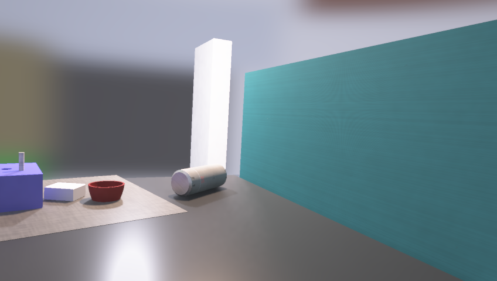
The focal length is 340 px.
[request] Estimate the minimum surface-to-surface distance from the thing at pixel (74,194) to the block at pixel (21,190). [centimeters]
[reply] 0.7
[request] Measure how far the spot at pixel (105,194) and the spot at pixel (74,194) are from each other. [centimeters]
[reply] 5.5
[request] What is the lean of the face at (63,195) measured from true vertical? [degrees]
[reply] 0
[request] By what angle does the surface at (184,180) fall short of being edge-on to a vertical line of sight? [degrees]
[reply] 1
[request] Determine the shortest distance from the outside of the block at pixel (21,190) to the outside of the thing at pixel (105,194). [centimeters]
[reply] 7.1
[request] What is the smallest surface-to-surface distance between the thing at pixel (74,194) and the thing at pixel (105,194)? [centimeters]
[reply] 1.4
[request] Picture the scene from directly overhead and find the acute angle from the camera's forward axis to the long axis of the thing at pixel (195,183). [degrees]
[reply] 29
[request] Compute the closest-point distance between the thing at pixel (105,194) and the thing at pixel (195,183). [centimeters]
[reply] 8.8
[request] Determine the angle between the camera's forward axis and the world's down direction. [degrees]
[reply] 86
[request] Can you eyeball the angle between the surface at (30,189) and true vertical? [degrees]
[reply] 0
